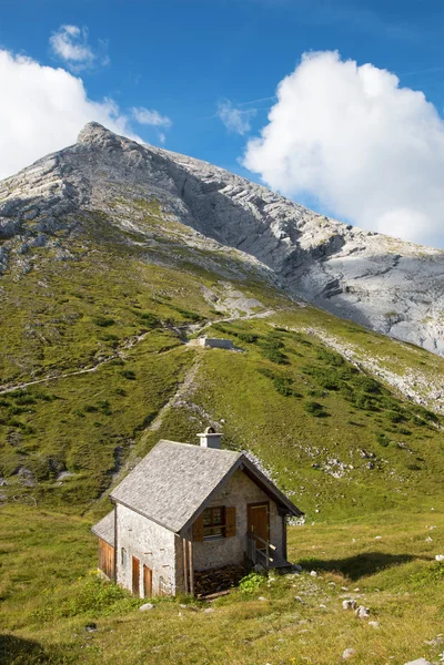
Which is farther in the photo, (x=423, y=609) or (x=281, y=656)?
(x=423, y=609)

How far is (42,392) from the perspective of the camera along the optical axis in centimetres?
6694

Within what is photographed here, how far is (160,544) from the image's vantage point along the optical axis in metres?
24.6

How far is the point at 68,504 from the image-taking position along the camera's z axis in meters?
47.1

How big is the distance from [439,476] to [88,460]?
39.9 meters

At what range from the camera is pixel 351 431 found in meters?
63.1

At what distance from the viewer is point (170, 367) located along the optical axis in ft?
262

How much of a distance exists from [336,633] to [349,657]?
2552 mm

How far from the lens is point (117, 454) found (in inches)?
2181

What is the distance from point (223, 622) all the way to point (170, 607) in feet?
13.4

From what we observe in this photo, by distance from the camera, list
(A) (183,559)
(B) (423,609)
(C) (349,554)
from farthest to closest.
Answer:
(C) (349,554)
(A) (183,559)
(B) (423,609)

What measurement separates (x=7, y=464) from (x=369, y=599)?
138 feet

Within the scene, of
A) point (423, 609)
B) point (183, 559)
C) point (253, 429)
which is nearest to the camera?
point (423, 609)

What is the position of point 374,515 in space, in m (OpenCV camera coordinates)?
(14.44, 17.38, 45.94)

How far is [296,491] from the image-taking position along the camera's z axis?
50.8m

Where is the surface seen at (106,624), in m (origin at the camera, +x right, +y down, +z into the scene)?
(-4.83, 12.17, 20.20)

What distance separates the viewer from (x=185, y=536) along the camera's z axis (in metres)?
23.3

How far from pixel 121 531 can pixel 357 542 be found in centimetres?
1653

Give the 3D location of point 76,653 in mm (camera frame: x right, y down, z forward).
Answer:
(-4898, 10783, 16297)

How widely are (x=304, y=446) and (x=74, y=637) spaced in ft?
145

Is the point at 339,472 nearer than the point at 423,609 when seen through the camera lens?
No

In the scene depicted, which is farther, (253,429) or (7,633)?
(253,429)

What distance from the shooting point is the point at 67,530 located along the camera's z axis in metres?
39.9
